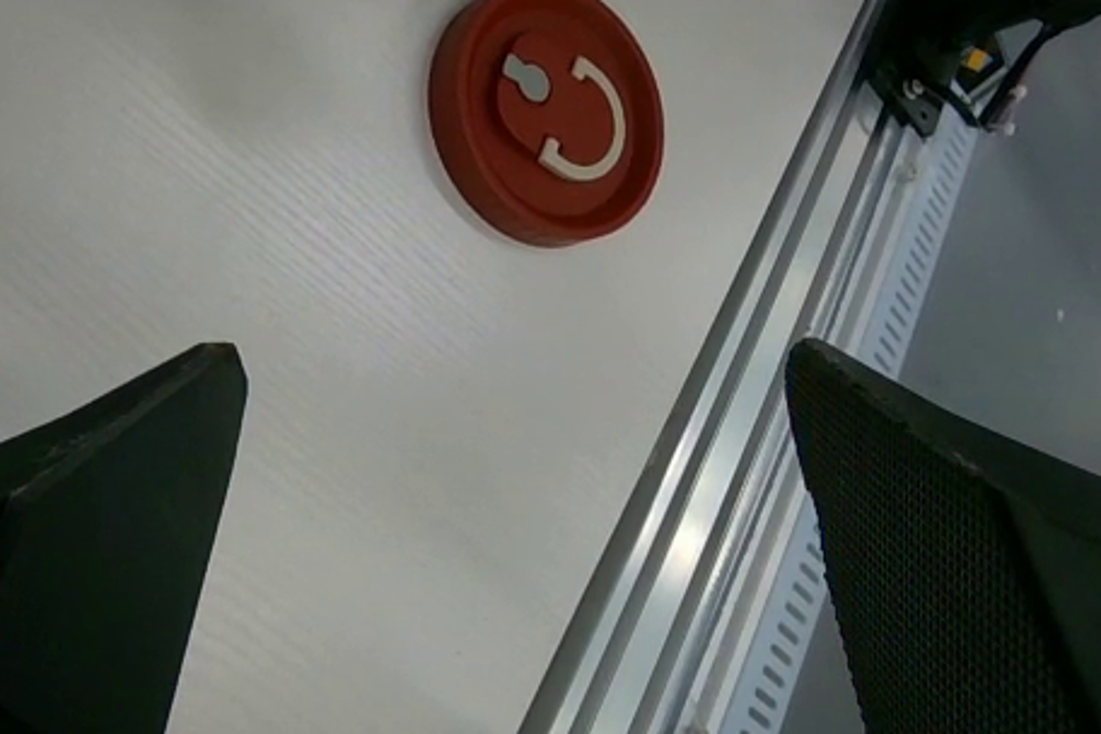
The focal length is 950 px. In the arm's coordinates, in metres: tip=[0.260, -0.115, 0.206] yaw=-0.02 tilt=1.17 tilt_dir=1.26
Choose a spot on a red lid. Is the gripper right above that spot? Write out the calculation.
Red lid: pixel (546, 114)
Where the gripper would land: (181, 407)
Offset right in the picture ≈ 0.140 m
Offset up in the picture ≈ 0.125 m
Picture right, in the arm's axes = (cos(yaw), sin(yaw)) = (cos(-0.02), sin(-0.02)) = (1.000, -0.020)
Picture up, in the arm's axes = (-sin(yaw), cos(yaw)) = (0.020, 1.000)
Move = offset right * picture right + offset up * picture up = 0.140 * (1.000, -0.020) + 0.125 * (0.020, 1.000) = (0.143, 0.122) m
New position = tip + move = (0.260, -0.115) + (0.143, 0.122) = (0.403, 0.007) m
Length of the move = sqrt(0.143^2 + 0.122^2) = 0.188 m
Lined up (within 0.02 m)? 0.188 >= 0.02, so no
